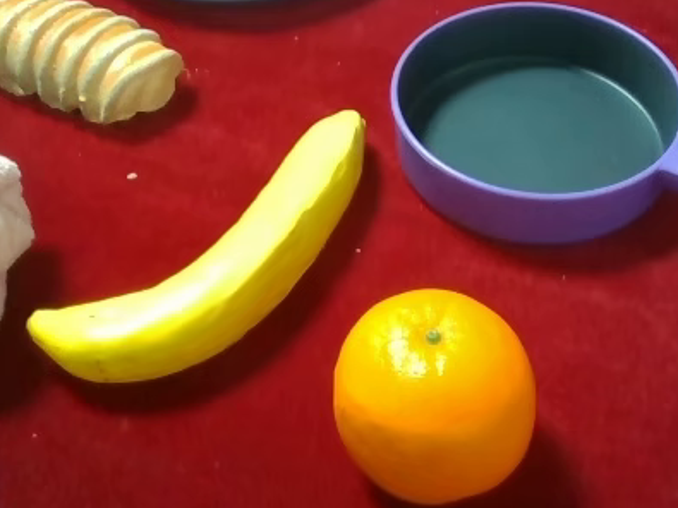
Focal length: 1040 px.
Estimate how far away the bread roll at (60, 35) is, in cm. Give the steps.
True span ≈ 5.6 cm
Opposite edges: (39, 95), (72, 1)
Span in the image = √((72 - 39)² + (95 - 1)²) = 100 px
Depth = focal length · true span / span in the image = 1040 · 5.6 / 100 = 58.2 cm
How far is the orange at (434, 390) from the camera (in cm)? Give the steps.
True span ≈ 7.7 cm
Opposite edges: (434, 289), (434, 503)
Span in the image = 503 - 289 = 214 px
Depth = focal length · true span / span in the image = 1040 · 7.7 / 214 = 37.4 cm
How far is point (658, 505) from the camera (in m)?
0.40
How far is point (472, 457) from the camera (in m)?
0.37
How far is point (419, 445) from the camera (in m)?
0.36
